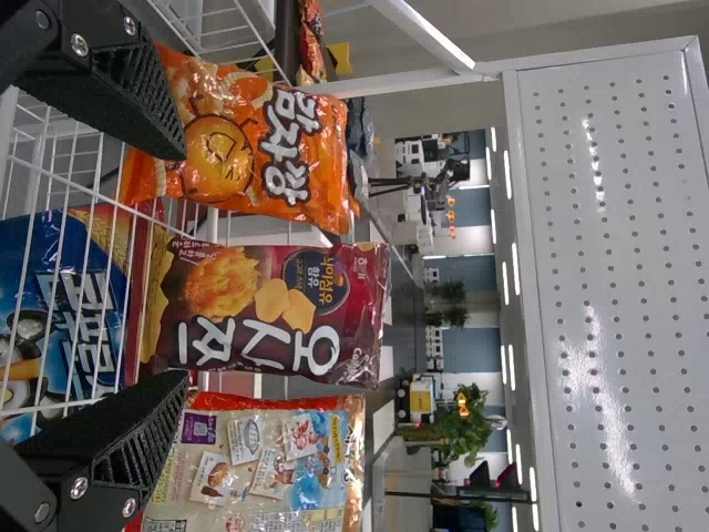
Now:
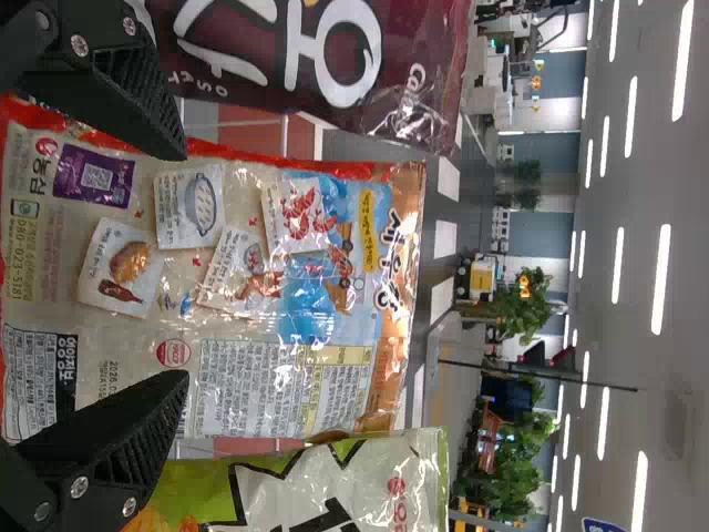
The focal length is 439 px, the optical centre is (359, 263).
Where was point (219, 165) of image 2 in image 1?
[260, 413]
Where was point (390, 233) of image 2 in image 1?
[348, 438]
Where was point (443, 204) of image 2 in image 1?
hidden
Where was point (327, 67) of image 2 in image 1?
[313, 358]
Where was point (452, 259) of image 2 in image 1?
[391, 382]
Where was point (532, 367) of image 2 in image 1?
[481, 490]
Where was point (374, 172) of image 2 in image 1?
[338, 403]
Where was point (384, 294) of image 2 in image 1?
[347, 474]
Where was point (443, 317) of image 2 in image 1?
[387, 443]
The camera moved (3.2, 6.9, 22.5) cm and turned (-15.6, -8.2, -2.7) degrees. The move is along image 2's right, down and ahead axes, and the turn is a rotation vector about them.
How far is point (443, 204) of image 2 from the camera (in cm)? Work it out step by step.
Same point in image 1: hidden, so can't triangulate
Depth ~ 565.5 cm
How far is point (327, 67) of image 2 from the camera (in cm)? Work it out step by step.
Same point in image 1: (313, 358)
Lens distortion: small
Without the rotation = (313, 358) rotated by (15.6, 8.2, 2.7) degrees = (375, 236)
Disparity in y = 236 - 67 = 169 px
Pixels from centre = 236 - 263 = -27 px
Depth = (focal length * move down - pixels from centre * move ahead) / disparity = (439 * 6.9 - (-27) * 22.5) / 169 = (3029.1 - (-607.5)) / 169 = 3636.6 / 169 = 21.5 cm
